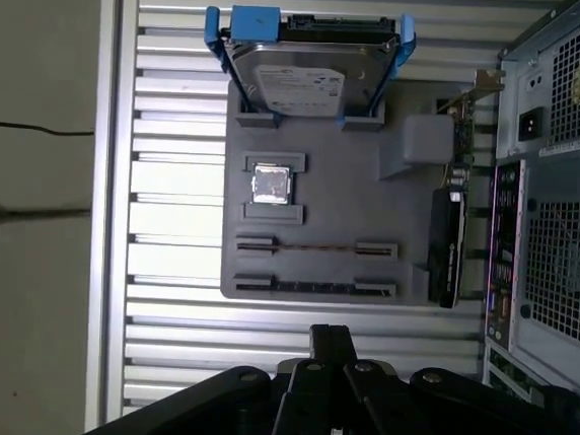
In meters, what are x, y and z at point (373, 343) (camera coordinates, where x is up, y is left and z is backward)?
(-0.118, -0.079, -0.375)

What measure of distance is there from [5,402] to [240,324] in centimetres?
127.5

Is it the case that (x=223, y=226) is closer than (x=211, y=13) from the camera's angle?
No

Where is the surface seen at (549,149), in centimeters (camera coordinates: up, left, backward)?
(4.9, -18.6, -28.0)

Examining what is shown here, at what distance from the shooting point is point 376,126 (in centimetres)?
34.1

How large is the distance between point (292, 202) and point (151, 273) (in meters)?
0.151

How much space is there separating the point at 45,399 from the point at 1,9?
118.1 centimetres

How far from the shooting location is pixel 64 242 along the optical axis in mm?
1205

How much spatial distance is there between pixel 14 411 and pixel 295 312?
51.49 inches

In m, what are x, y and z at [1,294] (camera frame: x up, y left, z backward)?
(-0.233, 0.870, -1.224)

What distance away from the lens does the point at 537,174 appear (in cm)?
29.3

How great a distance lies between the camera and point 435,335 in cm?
37.4

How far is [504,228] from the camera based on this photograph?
33.7 centimetres

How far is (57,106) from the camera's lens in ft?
3.951

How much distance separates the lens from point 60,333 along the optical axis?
121.6cm

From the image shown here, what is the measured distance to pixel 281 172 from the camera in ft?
1.180

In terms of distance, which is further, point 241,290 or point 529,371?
point 241,290

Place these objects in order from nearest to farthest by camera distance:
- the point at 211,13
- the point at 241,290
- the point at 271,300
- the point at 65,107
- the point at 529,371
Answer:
1. the point at 211,13
2. the point at 529,371
3. the point at 241,290
4. the point at 271,300
5. the point at 65,107

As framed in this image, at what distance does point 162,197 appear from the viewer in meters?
0.384

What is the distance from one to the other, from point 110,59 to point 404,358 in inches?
15.62

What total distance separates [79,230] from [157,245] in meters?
0.957

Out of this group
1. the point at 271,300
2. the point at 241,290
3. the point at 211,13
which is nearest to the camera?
the point at 211,13
